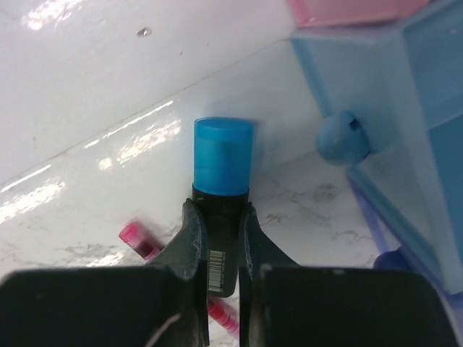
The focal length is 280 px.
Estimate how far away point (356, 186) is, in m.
0.14
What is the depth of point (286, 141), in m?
0.14
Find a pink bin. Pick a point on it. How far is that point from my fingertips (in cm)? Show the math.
Where the fingertips would meet: at (226, 213), depth ≈ 14.9 cm
Pink bin: at (311, 12), depth ≈ 11.3 cm
Ahead = object depth - fingertip depth = 11.3 - 14.9 = -3.6 cm
Right of the fingertips ≈ 3.4 cm
Down from the fingertips ≈ -8.6 cm
Straight-line distance = sqrt(ahead^2 + right^2 + down^2) = sqrt((-3.6)^2 + 3.4^2 + (-8.6)^2) = 9.9 cm
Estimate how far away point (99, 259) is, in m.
0.17
